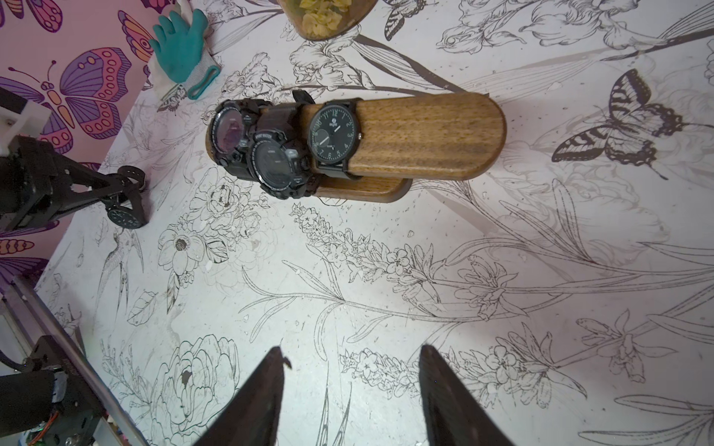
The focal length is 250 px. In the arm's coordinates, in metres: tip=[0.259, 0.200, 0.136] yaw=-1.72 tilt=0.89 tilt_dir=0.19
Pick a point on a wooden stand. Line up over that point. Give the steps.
Wooden stand: at (432, 136)
Spot straight below the gripper: (411, 340)
Gap right in the image ≈ 0.036 m
Gap up in the image ≈ 0.116 m
Image right, in the arm's axes = (cos(yaw), sin(yaw)) = (cos(-1.72), sin(-1.72)) = (-0.149, -0.989)
Image up, in the arm's axes = (-sin(yaw), cos(yaw)) = (0.989, -0.149)
Move = gap right × image right + gap up × image up = 0.036 × (-0.149, -0.989) + 0.116 × (0.989, -0.149) = (0.109, -0.053) m
New position = tip + move = (0.259, 0.200) + (0.109, -0.053) = (0.368, 0.147) m
Length of the move = √(0.109² + (-0.053)²) = 0.121 m
Already lined up (within 0.02 m)? 0.121 ≥ 0.02, so no
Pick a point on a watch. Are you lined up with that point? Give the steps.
Watch: at (333, 135)
Spot straight below the gripper: (411, 340)
Gap right in the image ≈ -0.031 m
Gap up in the image ≈ 0.130 m
Image right, in the arm's axes = (cos(yaw), sin(yaw)) = (cos(-1.72), sin(-1.72)) = (-0.149, -0.989)
Image up, in the arm's axes = (-sin(yaw), cos(yaw)) = (0.989, -0.149)
Move = gap right × image right + gap up × image up = -0.031 × (-0.149, -0.989) + 0.130 × (0.989, -0.149) = (0.133, 0.011) m
New position = tip + move = (0.259, 0.200) + (0.133, 0.011) = (0.392, 0.211) m
Length of the move = √(0.133² + 0.011²) = 0.133 m
Lined up (within 0.02 m)? 0.133 ≥ 0.02, so no
